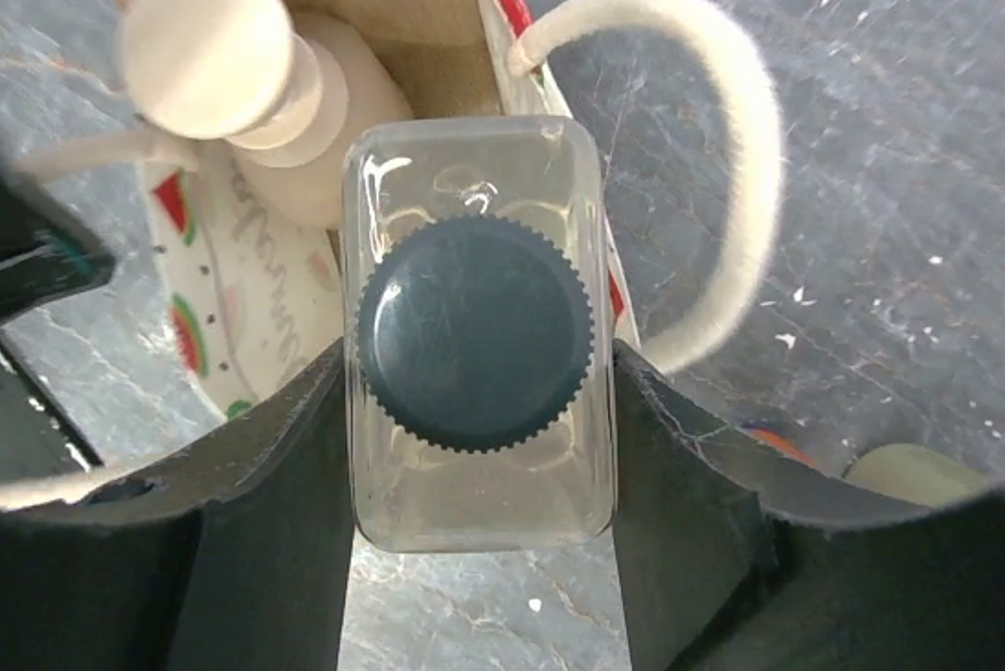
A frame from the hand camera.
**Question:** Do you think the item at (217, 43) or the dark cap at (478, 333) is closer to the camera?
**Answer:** The dark cap.

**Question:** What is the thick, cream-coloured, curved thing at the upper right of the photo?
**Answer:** A rope handle

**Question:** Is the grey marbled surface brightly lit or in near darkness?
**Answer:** Brightly lit

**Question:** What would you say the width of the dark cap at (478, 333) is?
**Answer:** 38 mm.

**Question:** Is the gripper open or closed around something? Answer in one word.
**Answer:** Closed

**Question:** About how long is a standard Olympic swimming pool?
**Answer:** A standard Olympic swimming pool is about 50 metres long.

